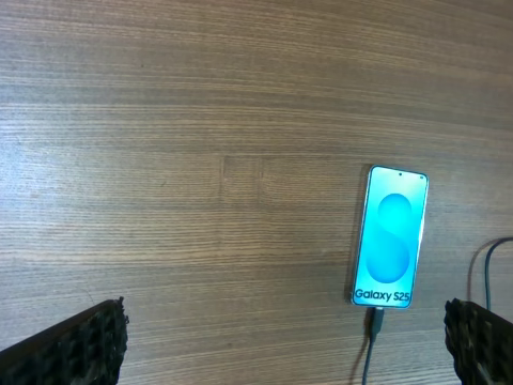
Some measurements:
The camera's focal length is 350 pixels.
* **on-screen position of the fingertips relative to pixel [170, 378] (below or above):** Above.
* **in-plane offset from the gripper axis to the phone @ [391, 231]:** 10.4cm to the right and 12.4cm down.
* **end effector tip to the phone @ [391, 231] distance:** 29.0cm.
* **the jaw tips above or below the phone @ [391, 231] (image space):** Below.
